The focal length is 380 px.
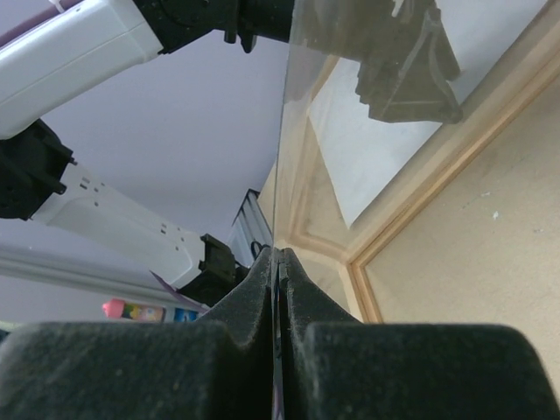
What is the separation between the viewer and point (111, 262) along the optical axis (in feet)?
2.712

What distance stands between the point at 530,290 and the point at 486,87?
0.189 m

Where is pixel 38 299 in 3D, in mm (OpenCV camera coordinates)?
(-531, 197, 826)

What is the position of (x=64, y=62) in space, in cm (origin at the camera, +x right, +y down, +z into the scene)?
(-17.0, -11.6, 30.0)

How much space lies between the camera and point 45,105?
0.321 meters

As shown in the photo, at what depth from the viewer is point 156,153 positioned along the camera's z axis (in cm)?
73.6

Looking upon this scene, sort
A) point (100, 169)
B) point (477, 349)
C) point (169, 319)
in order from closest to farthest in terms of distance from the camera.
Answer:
point (477, 349) → point (100, 169) → point (169, 319)

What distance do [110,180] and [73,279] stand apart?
23.5 centimetres

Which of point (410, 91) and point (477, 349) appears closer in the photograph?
point (477, 349)

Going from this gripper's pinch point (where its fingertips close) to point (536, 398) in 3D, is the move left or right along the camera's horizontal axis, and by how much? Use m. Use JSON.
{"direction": "right", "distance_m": 0.022}

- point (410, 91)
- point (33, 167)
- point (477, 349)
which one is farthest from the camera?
point (33, 167)

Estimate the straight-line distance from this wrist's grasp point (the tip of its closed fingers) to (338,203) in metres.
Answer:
0.363

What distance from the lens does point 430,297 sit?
0.334 metres

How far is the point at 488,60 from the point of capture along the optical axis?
13.72 inches

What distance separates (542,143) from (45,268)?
2.816 ft

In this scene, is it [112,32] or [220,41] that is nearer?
[112,32]

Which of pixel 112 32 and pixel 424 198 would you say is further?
pixel 424 198

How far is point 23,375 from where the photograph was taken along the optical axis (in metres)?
0.031

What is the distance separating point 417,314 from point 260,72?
0.529 m

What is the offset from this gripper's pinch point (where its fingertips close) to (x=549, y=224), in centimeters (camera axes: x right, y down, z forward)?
(19.0, -0.8, 11.3)

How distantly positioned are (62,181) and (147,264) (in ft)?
0.463

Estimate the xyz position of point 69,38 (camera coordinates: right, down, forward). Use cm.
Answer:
(-16.0, -13.0, 28.9)

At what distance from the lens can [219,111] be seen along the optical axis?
0.725m

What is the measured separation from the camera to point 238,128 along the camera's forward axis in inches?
29.49

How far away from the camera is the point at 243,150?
77.5 centimetres

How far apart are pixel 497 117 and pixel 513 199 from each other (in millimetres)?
79

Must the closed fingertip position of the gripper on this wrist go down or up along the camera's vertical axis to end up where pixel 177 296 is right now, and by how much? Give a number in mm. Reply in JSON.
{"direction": "down", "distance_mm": 104}
